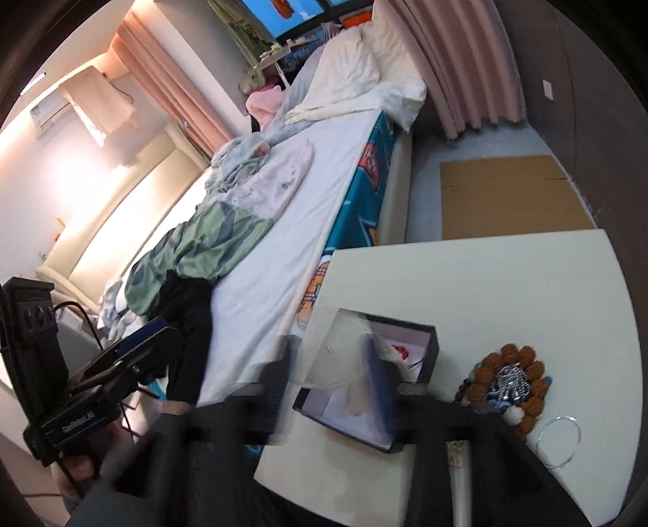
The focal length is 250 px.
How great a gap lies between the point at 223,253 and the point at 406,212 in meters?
0.650

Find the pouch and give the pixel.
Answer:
(344, 365)

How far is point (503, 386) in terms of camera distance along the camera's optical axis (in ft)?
0.547

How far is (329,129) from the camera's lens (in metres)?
0.898

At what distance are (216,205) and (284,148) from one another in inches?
20.72

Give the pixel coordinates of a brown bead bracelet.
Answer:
(534, 369)

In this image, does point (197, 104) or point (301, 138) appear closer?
point (301, 138)

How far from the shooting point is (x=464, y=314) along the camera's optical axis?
0.811 feet

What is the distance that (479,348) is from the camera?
0.217 metres

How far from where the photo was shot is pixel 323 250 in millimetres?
440

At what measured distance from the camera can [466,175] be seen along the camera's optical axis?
101.0 centimetres

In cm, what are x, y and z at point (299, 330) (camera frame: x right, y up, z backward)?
(-4.1, -7.4, -35.6)

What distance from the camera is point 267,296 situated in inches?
16.66

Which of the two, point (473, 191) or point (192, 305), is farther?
point (473, 191)

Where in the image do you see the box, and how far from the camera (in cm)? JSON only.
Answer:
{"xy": [425, 337], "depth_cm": 21.5}

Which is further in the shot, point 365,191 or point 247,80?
point 247,80

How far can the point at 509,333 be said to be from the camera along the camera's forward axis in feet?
0.676

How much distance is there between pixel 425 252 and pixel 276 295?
0.808ft

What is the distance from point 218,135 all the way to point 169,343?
229.9cm

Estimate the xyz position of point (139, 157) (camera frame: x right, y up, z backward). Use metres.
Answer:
(-1.689, 1.086, -1.563)

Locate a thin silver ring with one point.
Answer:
(561, 440)
